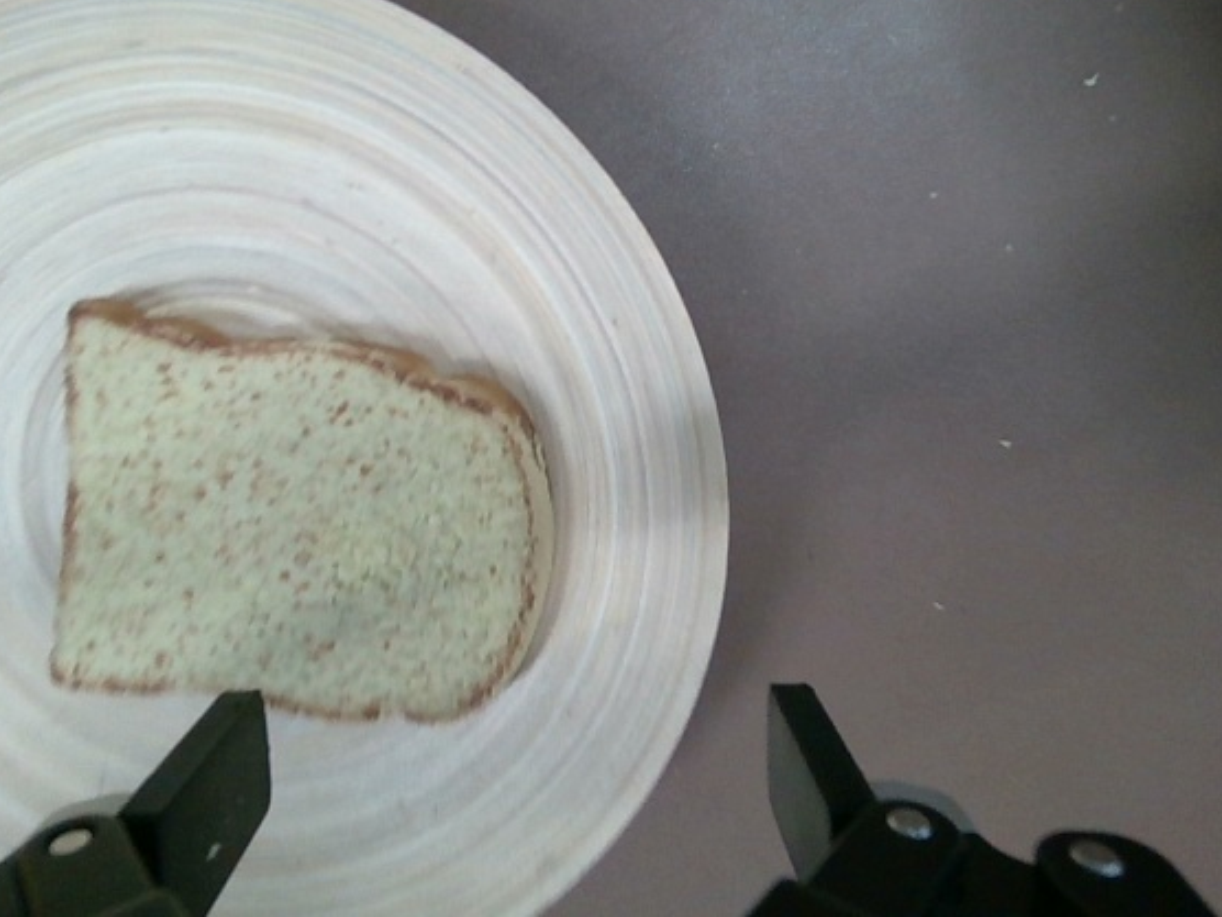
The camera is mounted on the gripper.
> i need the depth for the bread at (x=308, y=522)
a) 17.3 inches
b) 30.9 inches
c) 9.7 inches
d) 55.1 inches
c
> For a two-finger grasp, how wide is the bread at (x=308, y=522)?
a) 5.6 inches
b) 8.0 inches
a
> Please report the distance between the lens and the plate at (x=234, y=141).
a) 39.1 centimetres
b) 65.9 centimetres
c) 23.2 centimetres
c
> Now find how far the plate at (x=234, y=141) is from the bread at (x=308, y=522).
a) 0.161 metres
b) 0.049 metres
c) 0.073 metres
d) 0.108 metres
d
